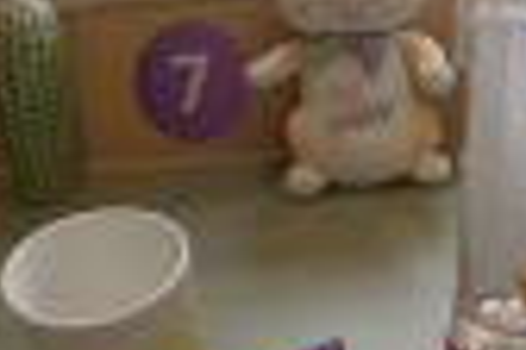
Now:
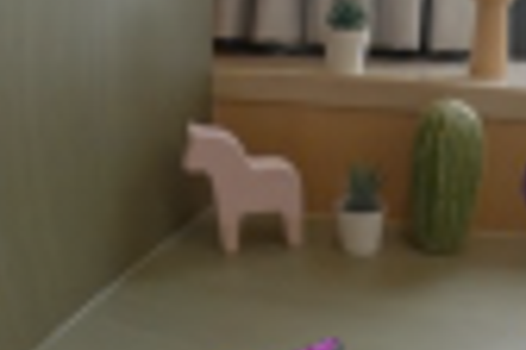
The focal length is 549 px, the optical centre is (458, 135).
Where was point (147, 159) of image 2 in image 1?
out of view
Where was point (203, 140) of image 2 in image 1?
out of view
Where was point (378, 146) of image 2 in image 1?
out of view
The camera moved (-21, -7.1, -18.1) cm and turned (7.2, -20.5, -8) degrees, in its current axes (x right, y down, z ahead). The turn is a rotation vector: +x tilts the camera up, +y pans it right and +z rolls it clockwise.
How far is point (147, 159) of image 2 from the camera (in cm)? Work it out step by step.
Same point in image 1: out of view, so can't triangulate
Depth by eye ≈ 56.4 cm
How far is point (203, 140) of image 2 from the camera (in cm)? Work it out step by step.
Same point in image 1: out of view, so can't triangulate
Depth by eye ≈ 57.5 cm
